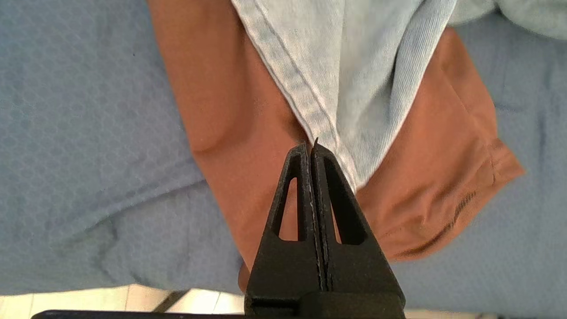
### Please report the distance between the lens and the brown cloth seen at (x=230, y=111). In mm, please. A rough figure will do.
200 millimetres.

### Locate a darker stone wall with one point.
Darker stone wall not visible.

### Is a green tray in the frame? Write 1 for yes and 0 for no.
0

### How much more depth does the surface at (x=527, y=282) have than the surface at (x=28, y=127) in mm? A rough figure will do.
72 millimetres.

